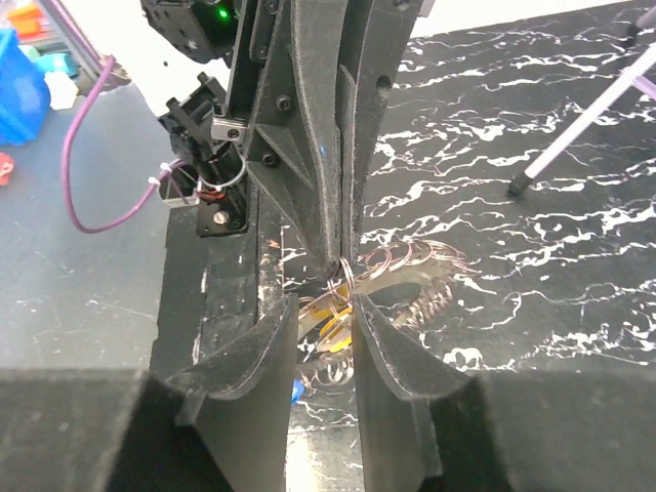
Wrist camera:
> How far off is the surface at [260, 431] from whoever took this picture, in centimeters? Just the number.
7
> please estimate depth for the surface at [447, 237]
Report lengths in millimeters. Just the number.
475
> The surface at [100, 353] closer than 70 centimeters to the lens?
Yes.
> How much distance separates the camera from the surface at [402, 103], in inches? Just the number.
23
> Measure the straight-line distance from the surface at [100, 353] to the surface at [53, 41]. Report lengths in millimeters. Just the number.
656
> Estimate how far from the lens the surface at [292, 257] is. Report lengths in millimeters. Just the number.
491
